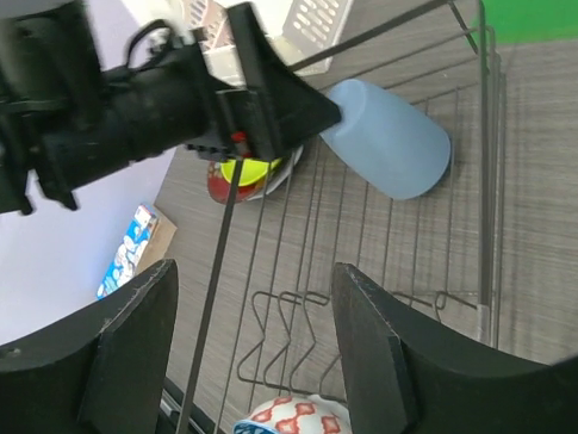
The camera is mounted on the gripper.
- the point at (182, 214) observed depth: 75 cm
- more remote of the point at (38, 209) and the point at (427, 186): the point at (38, 209)
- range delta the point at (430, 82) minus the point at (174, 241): -26 cm
